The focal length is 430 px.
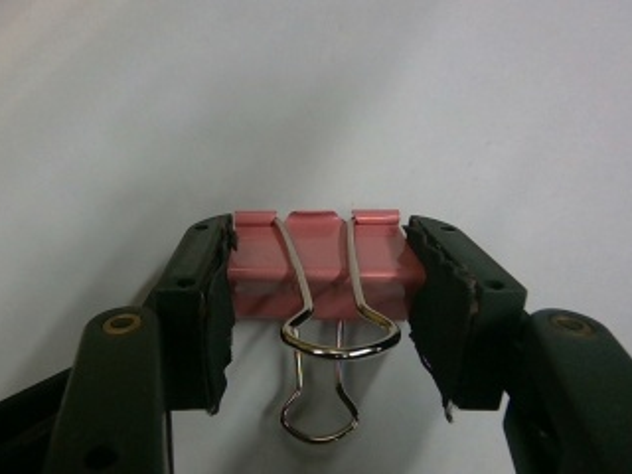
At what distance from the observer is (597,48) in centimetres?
15.4

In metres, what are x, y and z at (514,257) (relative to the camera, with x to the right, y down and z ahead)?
(0.056, 0.006, 0.126)

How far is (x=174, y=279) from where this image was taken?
0.229ft

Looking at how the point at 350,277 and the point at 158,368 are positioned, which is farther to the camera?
the point at 350,277

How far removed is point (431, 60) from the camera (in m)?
0.15

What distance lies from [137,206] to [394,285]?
0.254 ft

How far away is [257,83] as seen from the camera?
137mm

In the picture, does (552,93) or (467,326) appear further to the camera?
(552,93)

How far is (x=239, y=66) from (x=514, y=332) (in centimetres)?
11.4

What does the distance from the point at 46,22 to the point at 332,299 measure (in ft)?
0.45

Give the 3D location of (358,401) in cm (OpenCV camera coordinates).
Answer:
(1.0, 4.1, 10.9)

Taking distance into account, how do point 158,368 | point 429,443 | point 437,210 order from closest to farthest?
point 158,368, point 429,443, point 437,210

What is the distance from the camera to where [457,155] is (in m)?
0.14

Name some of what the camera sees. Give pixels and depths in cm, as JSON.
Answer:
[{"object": "binder clip", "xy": [316, 267], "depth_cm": 8.3}]

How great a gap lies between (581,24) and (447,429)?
0.14 metres

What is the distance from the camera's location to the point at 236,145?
5.08 inches

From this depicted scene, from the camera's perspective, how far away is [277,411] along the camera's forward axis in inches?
4.16

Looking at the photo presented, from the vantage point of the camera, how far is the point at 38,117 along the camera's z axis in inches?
4.94
